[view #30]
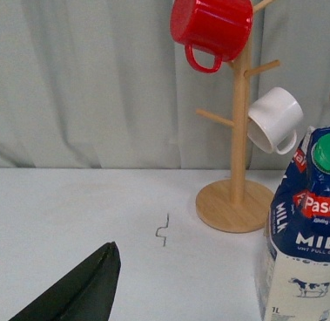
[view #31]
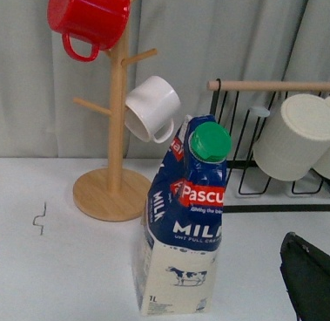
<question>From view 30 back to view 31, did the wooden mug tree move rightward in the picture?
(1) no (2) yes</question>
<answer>1</answer>
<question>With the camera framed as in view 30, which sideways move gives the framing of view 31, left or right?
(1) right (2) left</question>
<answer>1</answer>
